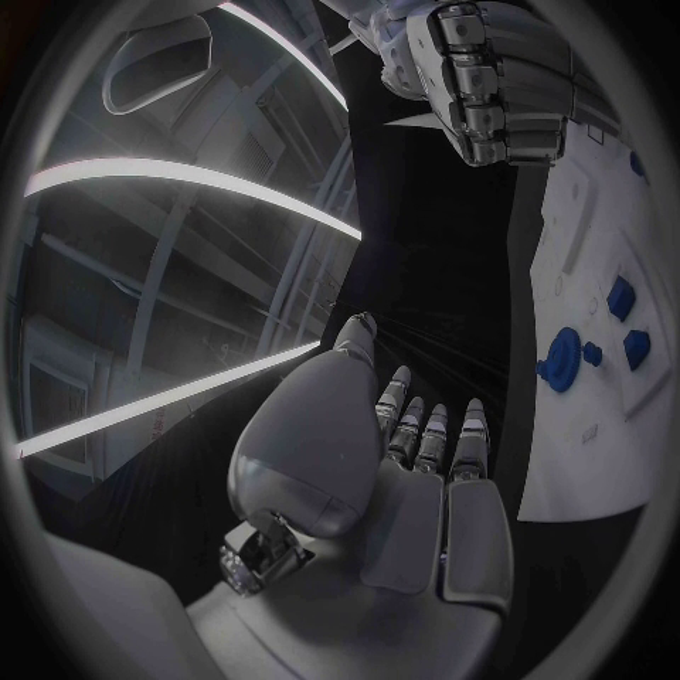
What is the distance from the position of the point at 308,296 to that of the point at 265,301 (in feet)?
1.99

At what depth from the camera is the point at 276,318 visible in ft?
8.28

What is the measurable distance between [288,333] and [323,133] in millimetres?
2699

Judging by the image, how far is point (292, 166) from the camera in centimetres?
230.2

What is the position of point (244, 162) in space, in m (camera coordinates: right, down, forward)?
(-1.204, -1.776, 1.792)

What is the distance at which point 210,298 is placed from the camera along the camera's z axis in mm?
1907

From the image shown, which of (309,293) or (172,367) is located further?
(309,293)

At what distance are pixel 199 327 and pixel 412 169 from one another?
251.2 centimetres

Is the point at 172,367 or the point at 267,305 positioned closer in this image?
the point at 172,367

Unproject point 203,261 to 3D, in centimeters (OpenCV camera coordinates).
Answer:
(-153.7, -71.3, 172.8)

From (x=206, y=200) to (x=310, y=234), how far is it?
1446 mm

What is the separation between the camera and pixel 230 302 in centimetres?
211.1

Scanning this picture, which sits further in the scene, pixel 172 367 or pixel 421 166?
pixel 172 367

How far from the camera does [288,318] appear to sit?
8.441ft

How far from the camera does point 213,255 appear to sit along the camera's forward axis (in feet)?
5.88

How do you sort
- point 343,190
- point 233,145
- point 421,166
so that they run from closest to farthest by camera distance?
point 421,166, point 233,145, point 343,190

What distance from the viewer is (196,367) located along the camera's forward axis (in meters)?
2.01

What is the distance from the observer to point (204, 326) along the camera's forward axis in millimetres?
1973

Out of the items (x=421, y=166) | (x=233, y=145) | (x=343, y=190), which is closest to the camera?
(x=421, y=166)

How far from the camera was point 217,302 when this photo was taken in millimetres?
1990

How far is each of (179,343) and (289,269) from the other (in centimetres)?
161.2

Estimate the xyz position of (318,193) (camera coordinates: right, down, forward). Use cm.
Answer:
(-36.1, -179.3, 255.2)

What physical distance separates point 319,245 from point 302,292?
612 mm
